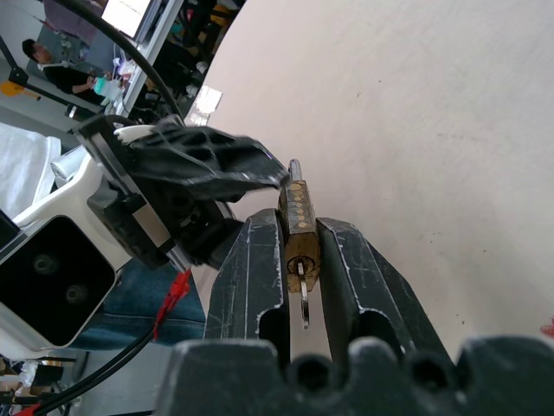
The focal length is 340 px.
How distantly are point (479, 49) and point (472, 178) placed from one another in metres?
0.070

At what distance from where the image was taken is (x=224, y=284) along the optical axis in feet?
0.226

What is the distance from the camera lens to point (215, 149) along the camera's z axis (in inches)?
4.96

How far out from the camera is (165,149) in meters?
0.138

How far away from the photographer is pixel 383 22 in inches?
9.29

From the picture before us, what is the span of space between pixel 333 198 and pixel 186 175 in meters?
0.108

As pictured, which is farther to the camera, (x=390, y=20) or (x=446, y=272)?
(x=390, y=20)

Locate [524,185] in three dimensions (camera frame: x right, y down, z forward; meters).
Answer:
(0.096, -0.009, 0.128)

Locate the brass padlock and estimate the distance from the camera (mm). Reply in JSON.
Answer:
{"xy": [300, 227], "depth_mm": 91}

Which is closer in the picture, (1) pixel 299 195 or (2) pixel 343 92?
(1) pixel 299 195

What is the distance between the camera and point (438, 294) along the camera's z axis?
0.139m

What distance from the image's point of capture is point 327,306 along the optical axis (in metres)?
0.084

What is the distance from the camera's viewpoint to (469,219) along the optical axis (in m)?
0.140

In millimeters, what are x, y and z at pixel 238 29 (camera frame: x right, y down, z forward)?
(-53, -275, 523)

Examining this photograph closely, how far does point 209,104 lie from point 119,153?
374mm

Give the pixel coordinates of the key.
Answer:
(302, 300)

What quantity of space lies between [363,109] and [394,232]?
92mm

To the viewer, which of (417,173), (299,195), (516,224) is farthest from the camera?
(417,173)

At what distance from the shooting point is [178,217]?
16.3cm
